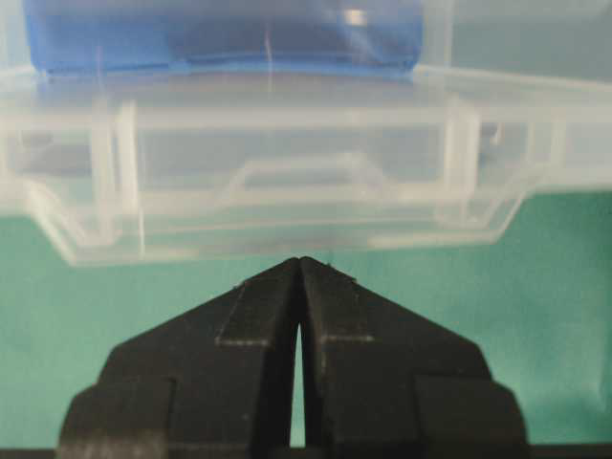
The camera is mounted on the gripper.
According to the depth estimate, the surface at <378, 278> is 309 millimetres from the camera.
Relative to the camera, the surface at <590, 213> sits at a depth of 317 millimetres.
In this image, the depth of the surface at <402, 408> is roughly 76 millimetres.
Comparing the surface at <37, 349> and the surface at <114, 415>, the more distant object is the surface at <37, 349>.
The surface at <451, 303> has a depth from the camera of 320 millimetres.
